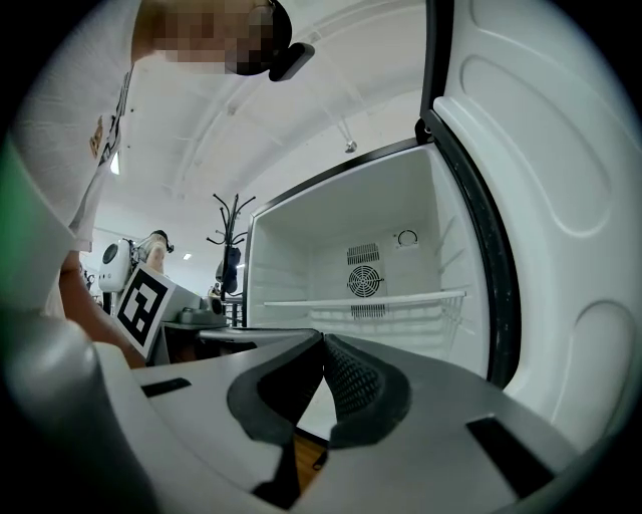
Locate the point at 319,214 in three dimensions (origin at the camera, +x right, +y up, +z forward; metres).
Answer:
(-0.007, 0.105, 0.347)

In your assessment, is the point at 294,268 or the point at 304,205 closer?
the point at 304,205

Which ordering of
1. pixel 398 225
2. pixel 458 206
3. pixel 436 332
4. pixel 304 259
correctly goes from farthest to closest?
pixel 304 259, pixel 398 225, pixel 436 332, pixel 458 206

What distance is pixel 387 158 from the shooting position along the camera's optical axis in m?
0.198

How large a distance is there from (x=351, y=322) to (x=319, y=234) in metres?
0.267

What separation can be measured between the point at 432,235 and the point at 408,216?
7.5cm

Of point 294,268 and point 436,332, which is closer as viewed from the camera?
point 436,332

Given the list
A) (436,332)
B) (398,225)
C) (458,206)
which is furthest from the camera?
(398,225)

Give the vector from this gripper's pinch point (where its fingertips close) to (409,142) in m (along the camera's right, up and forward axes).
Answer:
(0.137, 0.228, 0.069)

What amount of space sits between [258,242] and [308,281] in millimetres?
193

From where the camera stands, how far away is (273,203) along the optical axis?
32.5 cm

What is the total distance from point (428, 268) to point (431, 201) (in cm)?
14.8

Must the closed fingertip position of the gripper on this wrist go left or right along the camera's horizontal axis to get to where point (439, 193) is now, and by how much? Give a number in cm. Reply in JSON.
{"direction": "right", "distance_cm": 19.0}

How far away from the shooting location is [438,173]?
0.551 feet

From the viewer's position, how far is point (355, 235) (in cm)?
42.2

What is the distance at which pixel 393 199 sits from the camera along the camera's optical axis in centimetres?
28.9

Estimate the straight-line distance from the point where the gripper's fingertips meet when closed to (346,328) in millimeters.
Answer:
331

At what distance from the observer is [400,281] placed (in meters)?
0.337

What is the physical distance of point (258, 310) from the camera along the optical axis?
0.316 metres

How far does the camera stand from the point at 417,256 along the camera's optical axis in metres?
0.324

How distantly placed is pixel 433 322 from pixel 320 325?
12.04 inches

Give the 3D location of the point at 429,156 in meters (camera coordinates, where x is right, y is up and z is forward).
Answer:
(0.158, 0.152, 0.172)

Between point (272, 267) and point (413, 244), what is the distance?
1.142 ft

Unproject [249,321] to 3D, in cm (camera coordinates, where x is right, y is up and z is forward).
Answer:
(-15.8, -13.4, 29.6)

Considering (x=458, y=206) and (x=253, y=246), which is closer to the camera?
(x=458, y=206)

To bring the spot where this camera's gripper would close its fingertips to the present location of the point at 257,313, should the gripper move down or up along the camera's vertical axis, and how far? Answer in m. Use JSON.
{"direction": "down", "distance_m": 0.068}

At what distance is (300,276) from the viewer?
1.436 ft
